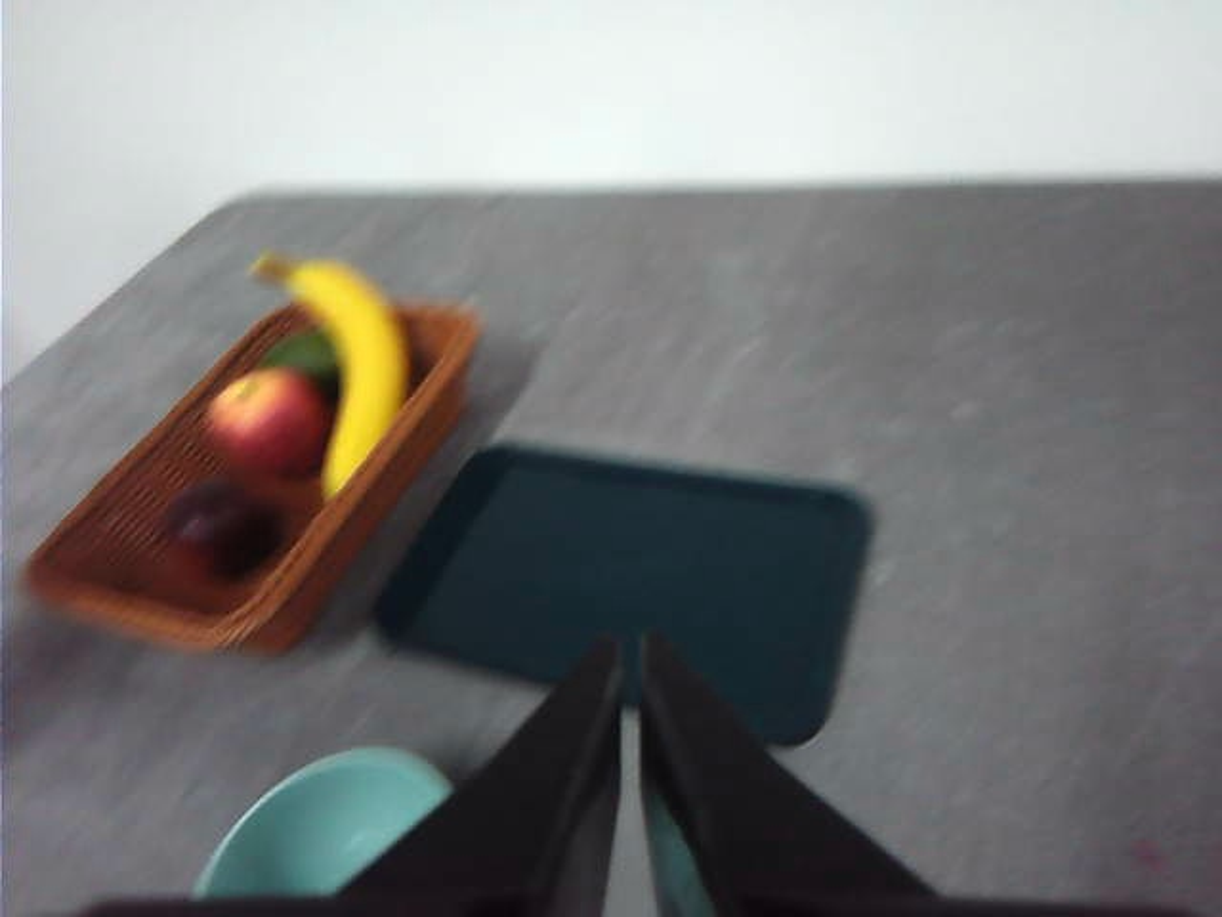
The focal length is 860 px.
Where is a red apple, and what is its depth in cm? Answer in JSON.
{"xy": [270, 421], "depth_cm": 56.3}
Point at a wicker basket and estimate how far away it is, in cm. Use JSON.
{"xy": [104, 564], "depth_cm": 55.3}
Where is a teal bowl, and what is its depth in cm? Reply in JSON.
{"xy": [329, 820], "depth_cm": 39.8}
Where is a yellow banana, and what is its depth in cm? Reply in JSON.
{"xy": [340, 300], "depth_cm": 60.9}
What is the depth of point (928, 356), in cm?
56.6
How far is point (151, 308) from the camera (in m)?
0.85
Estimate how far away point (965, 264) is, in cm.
62.5
